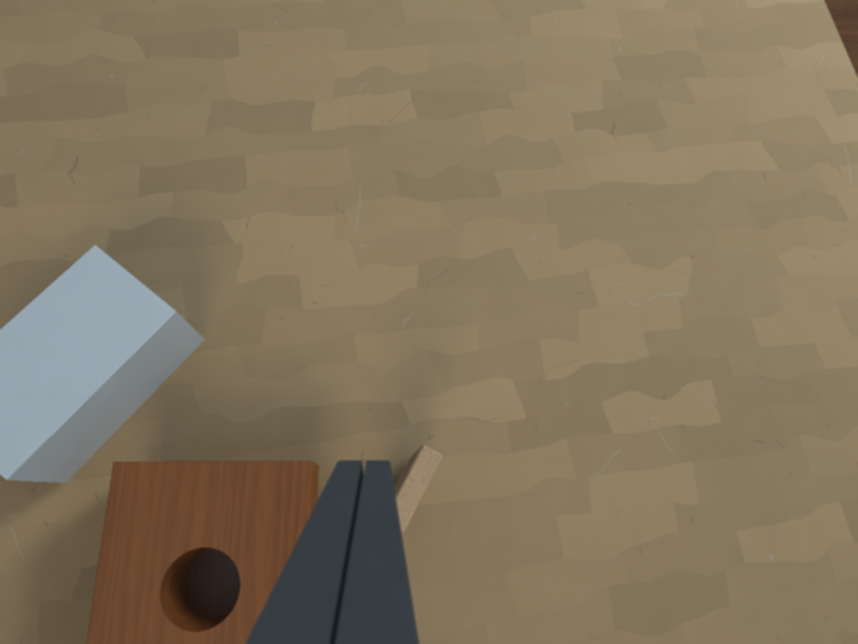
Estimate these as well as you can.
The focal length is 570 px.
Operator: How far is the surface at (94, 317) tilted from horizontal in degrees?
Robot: 0
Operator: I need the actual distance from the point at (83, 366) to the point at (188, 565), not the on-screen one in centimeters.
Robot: 12.3
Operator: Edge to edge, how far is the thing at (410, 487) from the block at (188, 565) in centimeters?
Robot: 3.7
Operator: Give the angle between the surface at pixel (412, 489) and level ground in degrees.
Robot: 0
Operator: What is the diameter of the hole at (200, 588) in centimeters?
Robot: 3.8
